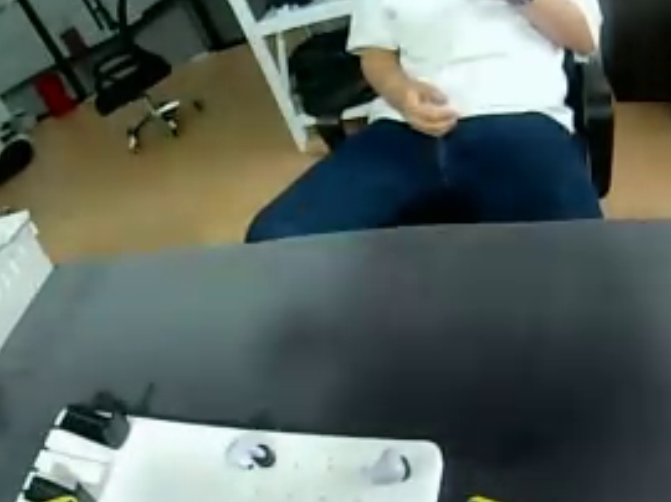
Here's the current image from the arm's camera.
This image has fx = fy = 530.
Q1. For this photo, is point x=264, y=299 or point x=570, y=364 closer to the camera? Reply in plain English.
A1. That's point x=570, y=364.

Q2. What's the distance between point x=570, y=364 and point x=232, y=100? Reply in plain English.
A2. Best guess: 9.5 ft.

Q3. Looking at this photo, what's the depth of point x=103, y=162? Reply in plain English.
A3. Depth: 9.6 ft.

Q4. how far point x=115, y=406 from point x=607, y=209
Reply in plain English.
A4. Approximately 4.7 ft.

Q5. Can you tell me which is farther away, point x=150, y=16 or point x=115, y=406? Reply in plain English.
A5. Point x=150, y=16 is deeper.

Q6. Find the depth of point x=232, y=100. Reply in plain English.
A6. Point x=232, y=100 sits about 9.5 ft away.

